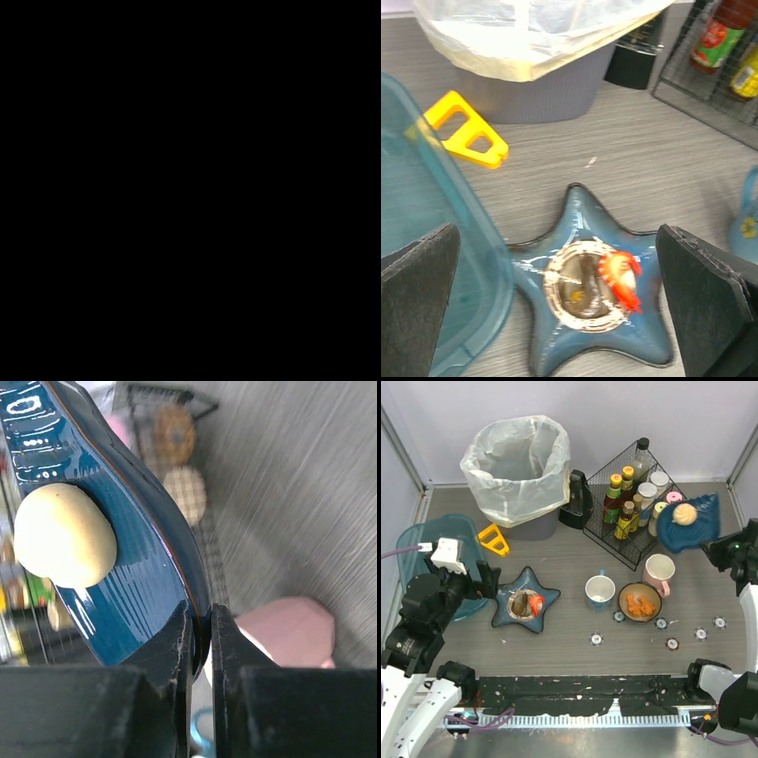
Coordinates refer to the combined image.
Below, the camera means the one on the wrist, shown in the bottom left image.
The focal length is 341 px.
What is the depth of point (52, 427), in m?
0.16
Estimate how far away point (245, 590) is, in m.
0.40
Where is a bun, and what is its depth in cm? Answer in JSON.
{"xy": [63, 536], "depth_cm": 16.4}
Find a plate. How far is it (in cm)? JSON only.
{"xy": [135, 578], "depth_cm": 17.9}
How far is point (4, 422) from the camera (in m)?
0.17
